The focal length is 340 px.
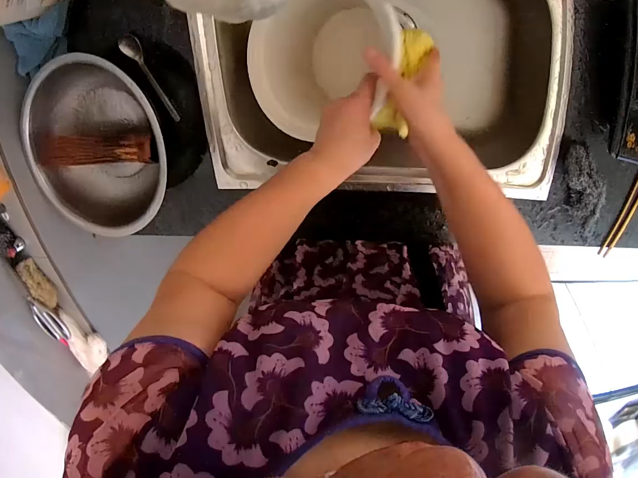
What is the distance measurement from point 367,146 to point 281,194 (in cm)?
10.9

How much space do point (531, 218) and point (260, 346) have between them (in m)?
0.471

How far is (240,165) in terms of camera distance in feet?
1.577

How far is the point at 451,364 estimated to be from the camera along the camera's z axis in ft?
0.734

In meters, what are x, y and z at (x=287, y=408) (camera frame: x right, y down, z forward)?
(-0.019, 0.109, 0.201)

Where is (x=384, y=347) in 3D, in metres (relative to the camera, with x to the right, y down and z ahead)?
(0.051, 0.084, 0.254)

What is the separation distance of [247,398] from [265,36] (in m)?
0.456

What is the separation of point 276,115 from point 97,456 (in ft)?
1.458

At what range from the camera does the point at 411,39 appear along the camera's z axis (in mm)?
354

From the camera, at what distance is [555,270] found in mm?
1345

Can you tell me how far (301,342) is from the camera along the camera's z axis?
24.6cm

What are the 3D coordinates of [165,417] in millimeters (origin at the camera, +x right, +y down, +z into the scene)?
(-90, 108, 170)

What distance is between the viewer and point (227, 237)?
13.86 inches

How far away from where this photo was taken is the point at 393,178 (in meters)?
0.466

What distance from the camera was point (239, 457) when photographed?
170 millimetres

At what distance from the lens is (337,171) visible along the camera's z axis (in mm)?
371

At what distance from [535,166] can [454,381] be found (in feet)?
1.227
